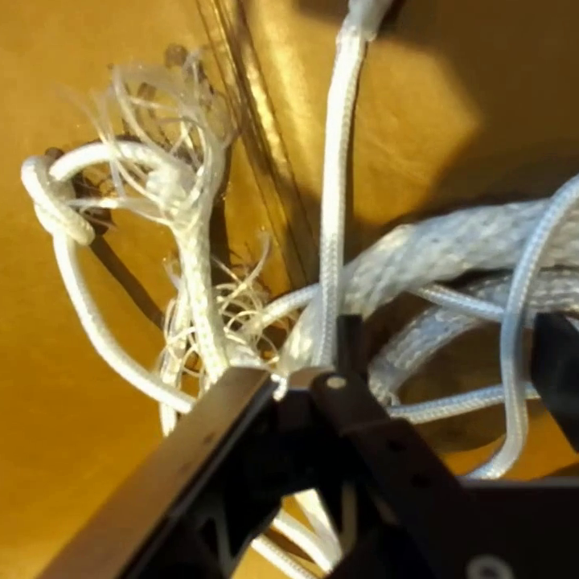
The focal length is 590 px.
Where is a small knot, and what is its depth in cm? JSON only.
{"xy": [63, 222], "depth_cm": 18.9}
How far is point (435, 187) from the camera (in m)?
0.170
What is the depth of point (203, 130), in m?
0.176
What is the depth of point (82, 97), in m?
0.179
